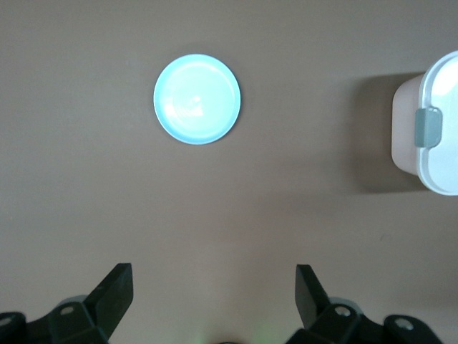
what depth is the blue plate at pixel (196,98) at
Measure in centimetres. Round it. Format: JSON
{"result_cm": 60}
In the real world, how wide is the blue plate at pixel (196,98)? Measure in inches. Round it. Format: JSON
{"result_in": 7}
